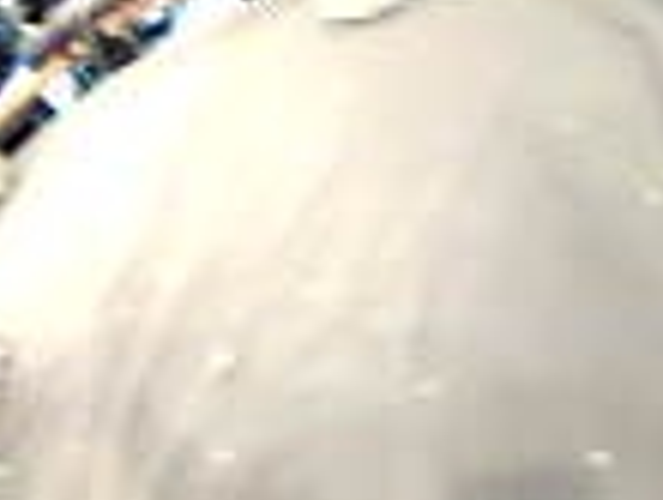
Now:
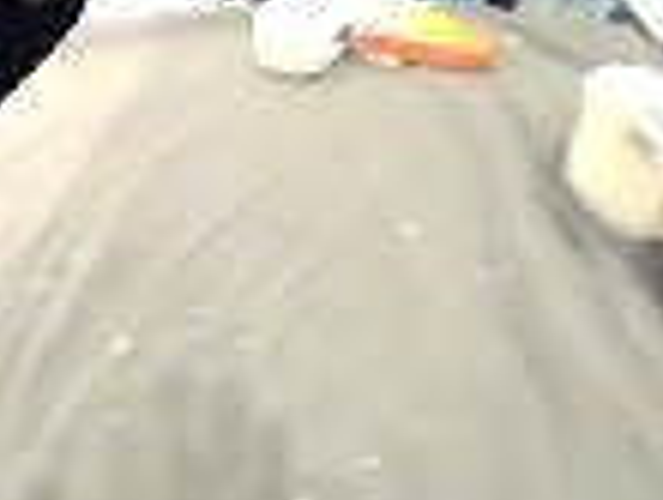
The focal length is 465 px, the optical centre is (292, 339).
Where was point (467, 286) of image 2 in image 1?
out of view
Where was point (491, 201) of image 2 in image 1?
[654, 67]
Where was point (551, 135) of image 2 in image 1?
out of view
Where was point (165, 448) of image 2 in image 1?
[293, 486]
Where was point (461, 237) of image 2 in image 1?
[635, 116]
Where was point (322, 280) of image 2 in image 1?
[468, 214]
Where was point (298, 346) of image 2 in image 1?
[455, 308]
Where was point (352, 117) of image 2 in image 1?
[449, 31]
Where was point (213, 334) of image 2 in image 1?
[337, 319]
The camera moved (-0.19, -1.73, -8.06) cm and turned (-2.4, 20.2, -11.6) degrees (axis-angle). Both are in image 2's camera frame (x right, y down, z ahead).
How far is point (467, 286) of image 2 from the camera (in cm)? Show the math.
Same point in image 1: out of view, so can't triangulate
Depth by eye: about 28.2 cm
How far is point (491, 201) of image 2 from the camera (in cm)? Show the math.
Same point in image 1: (654, 67)
Lens distortion: too large to triangulate
Depth by eye: about 31.4 cm
